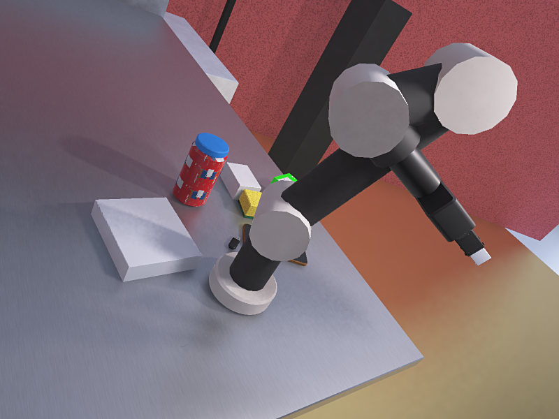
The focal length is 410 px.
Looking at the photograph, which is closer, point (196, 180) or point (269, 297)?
point (269, 297)

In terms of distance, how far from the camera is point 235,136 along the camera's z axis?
119.1 cm

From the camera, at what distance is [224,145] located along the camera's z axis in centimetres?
79.7

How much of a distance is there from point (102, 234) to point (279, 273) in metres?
0.332

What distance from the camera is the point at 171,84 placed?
1266mm

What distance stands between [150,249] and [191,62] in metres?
1.062

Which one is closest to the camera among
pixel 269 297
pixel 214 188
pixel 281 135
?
pixel 269 297

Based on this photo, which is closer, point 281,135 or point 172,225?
point 172,225

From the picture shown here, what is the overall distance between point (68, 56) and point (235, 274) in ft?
2.703

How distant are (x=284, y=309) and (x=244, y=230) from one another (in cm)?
19.6

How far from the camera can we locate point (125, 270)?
60.5 cm

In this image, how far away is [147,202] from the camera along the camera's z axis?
728 mm

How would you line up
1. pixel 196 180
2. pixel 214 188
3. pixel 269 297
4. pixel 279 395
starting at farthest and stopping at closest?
1. pixel 214 188
2. pixel 196 180
3. pixel 269 297
4. pixel 279 395

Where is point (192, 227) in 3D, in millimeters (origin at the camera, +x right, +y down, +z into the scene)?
(-169, 35, 787)

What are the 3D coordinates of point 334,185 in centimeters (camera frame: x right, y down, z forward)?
(7.5, -3.3, 55.9)

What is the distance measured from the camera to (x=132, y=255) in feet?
2.023

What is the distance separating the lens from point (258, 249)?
610 mm

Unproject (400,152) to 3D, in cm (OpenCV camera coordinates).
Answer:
(14.8, -7.0, 49.6)

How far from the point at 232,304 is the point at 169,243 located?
0.145m

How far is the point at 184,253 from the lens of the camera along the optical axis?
0.672m

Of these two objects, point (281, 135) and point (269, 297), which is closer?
point (269, 297)

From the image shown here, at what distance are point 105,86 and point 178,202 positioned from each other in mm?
455

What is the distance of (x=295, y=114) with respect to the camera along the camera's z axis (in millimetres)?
2646
